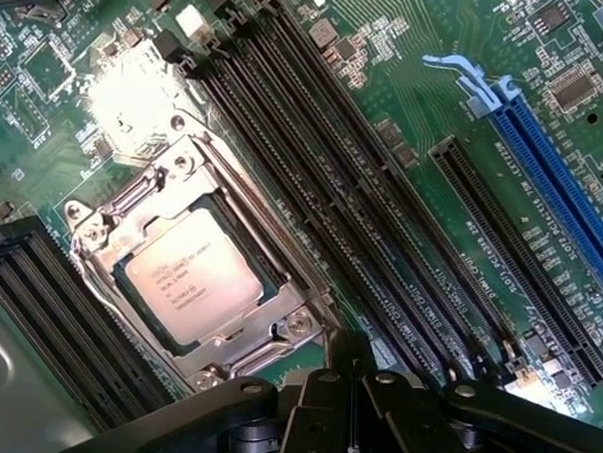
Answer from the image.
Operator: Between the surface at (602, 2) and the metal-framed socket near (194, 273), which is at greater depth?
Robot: metal-framed socket near (194, 273)
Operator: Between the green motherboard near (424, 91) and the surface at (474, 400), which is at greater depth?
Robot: green motherboard near (424, 91)
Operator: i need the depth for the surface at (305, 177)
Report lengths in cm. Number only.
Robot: 15.2
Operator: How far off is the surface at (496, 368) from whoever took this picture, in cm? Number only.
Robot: 14.6
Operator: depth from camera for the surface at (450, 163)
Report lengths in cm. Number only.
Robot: 13.7
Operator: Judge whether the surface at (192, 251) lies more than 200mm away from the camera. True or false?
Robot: False
